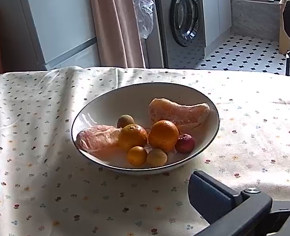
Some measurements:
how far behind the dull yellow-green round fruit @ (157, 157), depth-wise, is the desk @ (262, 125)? 59 mm behind.
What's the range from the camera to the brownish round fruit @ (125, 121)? The brownish round fruit @ (125, 121) sits about 424 mm away.
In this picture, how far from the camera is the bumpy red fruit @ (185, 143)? Approximately 376 mm.
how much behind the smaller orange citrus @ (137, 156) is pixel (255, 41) Looks like 2198 mm.
